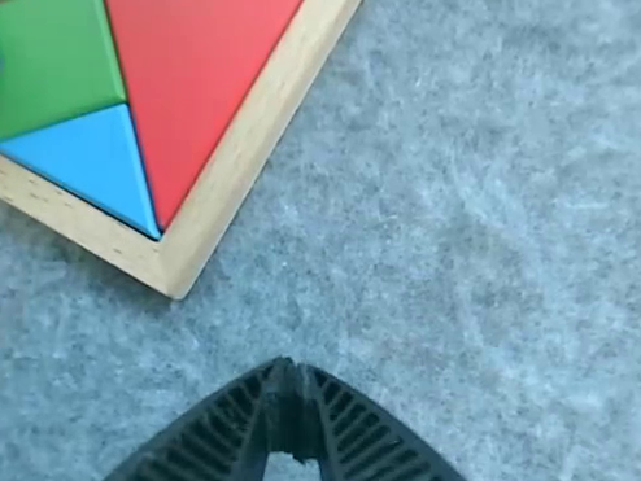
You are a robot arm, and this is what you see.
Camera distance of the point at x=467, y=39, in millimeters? 147 mm
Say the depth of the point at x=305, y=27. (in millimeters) 141 mm
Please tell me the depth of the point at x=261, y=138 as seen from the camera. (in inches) 5.4 in
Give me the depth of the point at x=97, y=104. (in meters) 0.140 m
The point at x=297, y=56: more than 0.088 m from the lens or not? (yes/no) yes
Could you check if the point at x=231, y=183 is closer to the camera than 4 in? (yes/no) no
